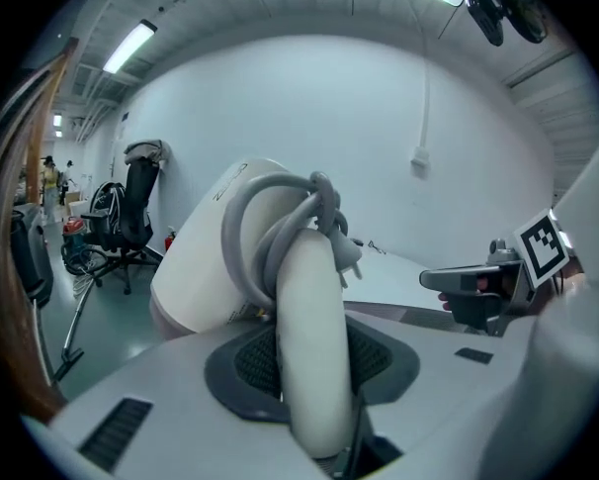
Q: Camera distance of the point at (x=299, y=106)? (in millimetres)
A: In camera coordinates, the point at (x=299, y=106) has a depth of 669 millimetres.
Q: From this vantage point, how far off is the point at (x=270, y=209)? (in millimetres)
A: The distance from the camera to the point at (x=270, y=209) is 91 millimetres.
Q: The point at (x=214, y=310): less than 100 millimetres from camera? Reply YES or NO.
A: YES
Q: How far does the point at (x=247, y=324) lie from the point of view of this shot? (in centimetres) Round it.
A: In this image, the depth of the point at (x=247, y=324) is roughly 8 centimetres.
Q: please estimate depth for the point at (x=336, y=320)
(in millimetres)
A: Relative to the camera, the point at (x=336, y=320) sits at a depth of 73 millimetres.
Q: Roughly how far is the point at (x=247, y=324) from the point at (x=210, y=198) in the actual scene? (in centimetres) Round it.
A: The segment joining the point at (x=247, y=324) and the point at (x=210, y=198) has a length of 8 centimetres.
